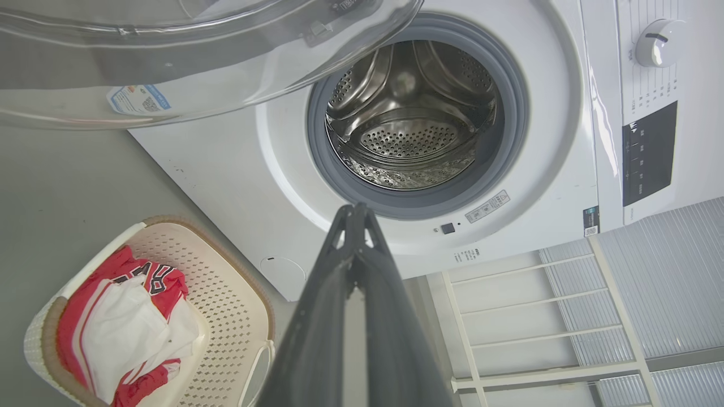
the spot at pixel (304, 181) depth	53 cm
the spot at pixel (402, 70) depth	76 cm
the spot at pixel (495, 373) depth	234 cm
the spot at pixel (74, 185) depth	43 cm
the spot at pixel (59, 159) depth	42 cm
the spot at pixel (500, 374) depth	233 cm
